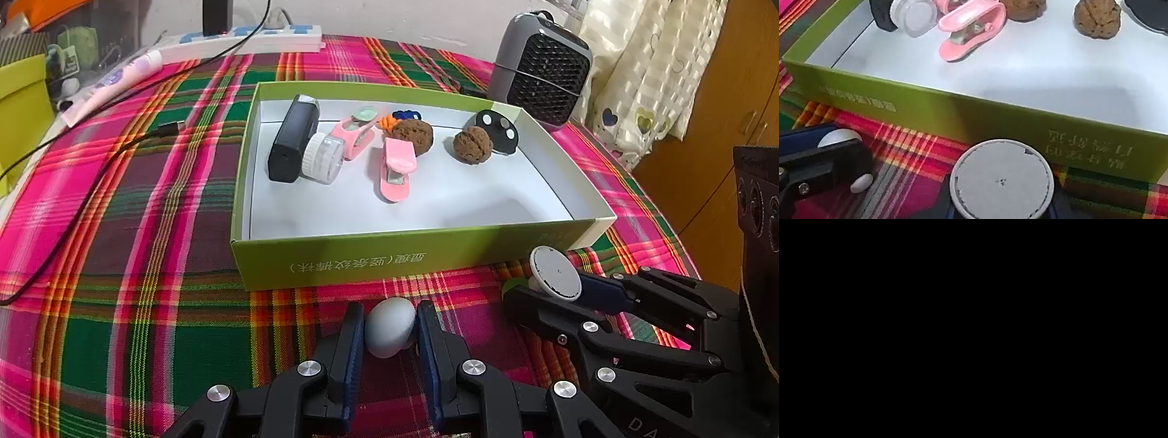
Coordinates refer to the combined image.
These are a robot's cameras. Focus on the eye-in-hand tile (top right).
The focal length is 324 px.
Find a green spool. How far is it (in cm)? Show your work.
Pixel: (1001, 189)
Endpoints: (950, 175), (1045, 213)
Size in the image = √((1045 - 950)² + (213 - 175)²) = 102 px
Physical size ≈ 3.3 cm
Depth = focal length × physical size / size in the image = 324 × 3.3 / 102 = 10.5 cm
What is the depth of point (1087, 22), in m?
0.176
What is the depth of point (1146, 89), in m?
0.159
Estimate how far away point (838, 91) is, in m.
0.155
